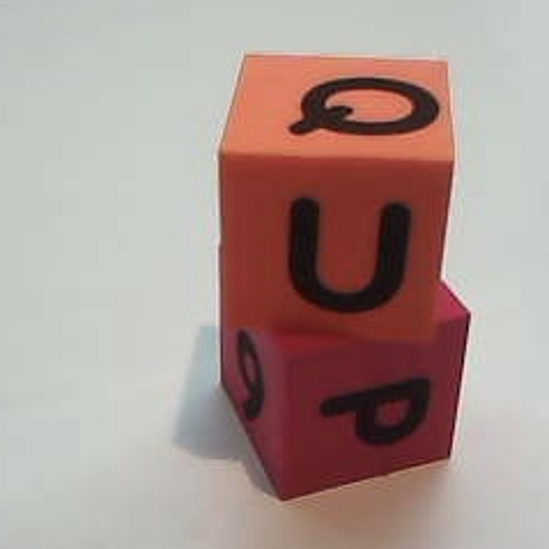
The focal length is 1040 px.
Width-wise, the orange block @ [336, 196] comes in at 5 cm.
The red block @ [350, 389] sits 26 cm from the camera.
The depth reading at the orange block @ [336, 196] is 23 cm.
